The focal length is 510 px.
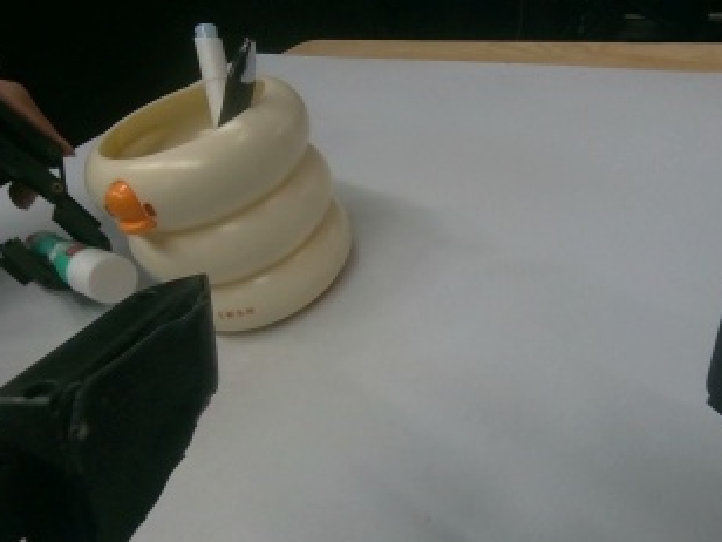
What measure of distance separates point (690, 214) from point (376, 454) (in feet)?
0.60

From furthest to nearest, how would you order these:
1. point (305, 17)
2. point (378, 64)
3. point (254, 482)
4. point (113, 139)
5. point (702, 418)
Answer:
point (305, 17) → point (378, 64) → point (113, 139) → point (254, 482) → point (702, 418)

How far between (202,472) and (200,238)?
0.09 m

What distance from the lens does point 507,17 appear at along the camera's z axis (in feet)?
4.82

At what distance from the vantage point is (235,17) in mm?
832

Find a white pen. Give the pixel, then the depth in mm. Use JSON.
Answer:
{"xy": [207, 57], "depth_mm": 250}

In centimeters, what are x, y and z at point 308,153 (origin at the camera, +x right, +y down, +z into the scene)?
(-2.4, -5.5, 24.2)

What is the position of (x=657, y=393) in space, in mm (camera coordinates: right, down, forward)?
(105, 43, 171)

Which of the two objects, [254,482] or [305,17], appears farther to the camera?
[305,17]

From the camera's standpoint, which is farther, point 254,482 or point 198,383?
point 254,482

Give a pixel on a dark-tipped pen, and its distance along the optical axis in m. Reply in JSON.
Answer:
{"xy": [242, 64], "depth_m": 0.204}

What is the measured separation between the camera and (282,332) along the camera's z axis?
0.839 ft

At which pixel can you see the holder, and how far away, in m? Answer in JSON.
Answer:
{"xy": [221, 202], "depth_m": 0.210}

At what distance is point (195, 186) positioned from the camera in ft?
0.67

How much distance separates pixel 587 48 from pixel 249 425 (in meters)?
0.44

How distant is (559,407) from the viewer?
7.09 inches

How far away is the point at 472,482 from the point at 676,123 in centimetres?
25.0

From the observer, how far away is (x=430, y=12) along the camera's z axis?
158.0 centimetres

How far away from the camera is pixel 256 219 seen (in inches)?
8.71

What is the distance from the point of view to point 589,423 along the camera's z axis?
17.1 centimetres
